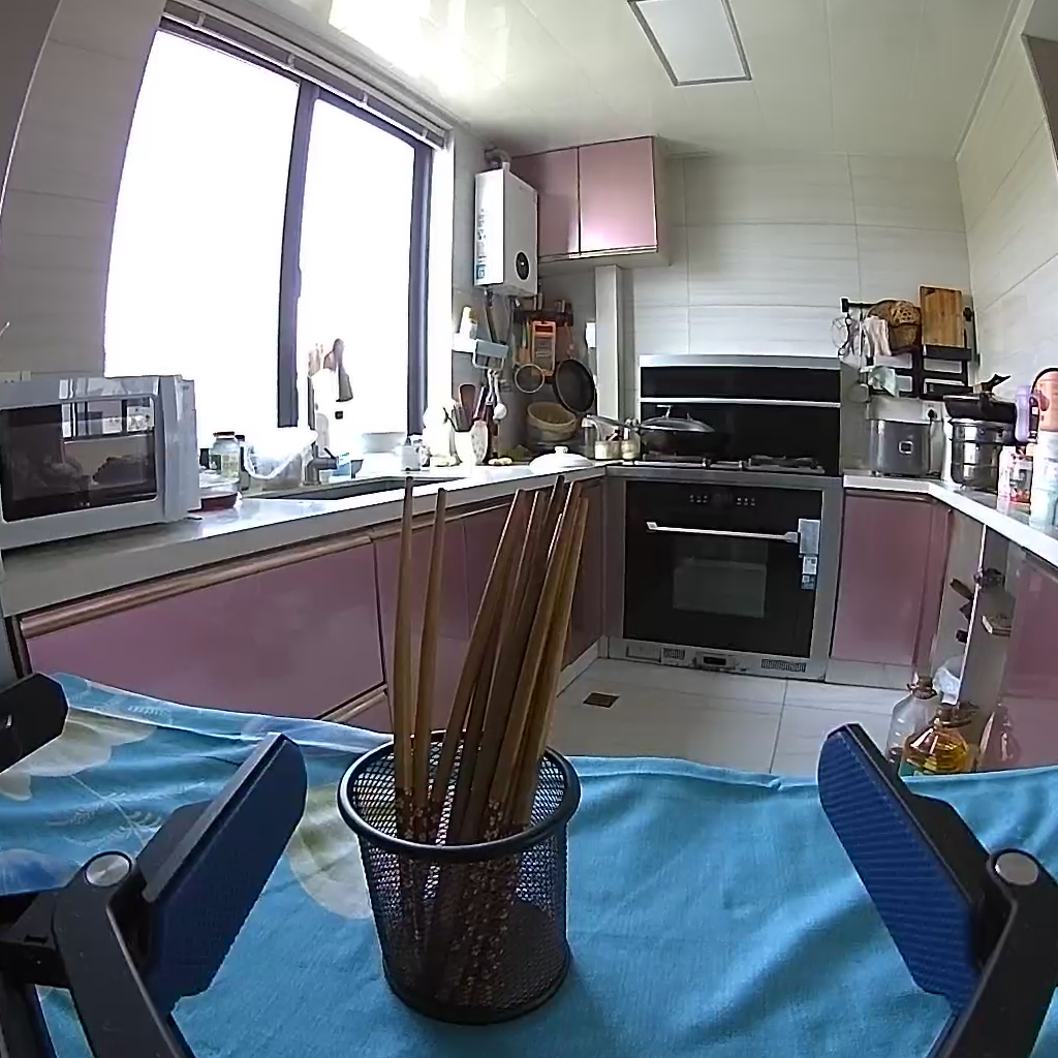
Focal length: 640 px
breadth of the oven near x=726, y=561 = 80.0 cm
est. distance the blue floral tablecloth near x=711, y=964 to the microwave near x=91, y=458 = 100.8 cm
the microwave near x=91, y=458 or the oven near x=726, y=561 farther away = The oven
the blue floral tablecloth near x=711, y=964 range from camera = 23.1 cm
